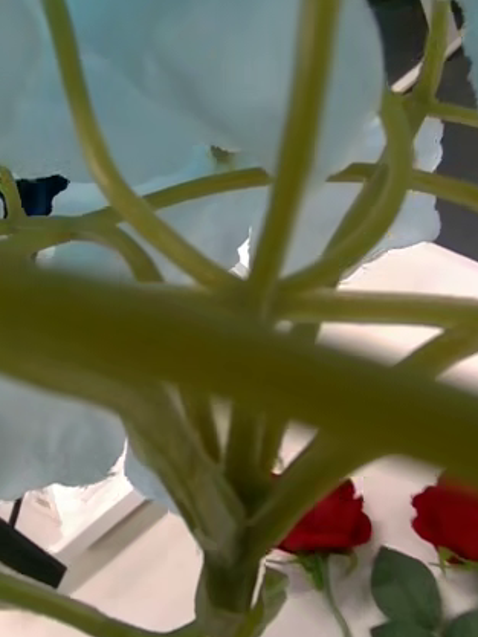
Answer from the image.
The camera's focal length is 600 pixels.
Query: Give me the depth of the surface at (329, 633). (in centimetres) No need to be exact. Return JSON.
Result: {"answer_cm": 43}
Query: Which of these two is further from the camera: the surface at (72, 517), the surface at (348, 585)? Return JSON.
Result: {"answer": "surface at (72, 517)"}
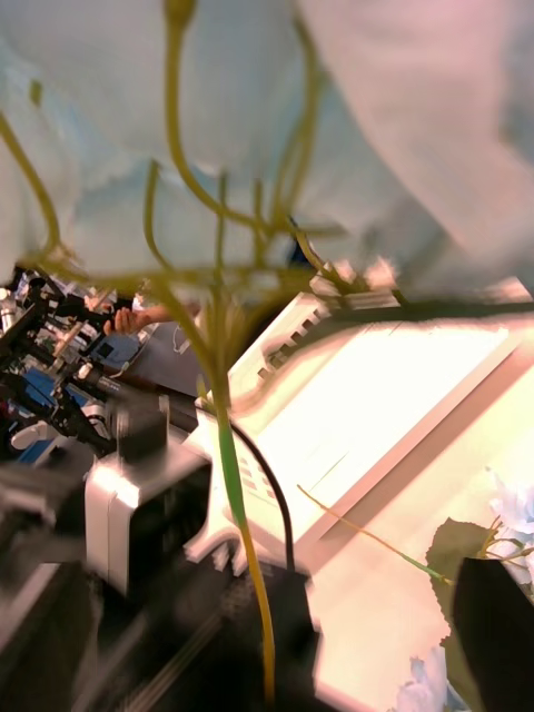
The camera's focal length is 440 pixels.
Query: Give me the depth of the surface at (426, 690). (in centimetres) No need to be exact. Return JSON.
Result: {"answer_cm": 33}
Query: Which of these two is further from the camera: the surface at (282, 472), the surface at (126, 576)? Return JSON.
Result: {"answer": "surface at (282, 472)"}
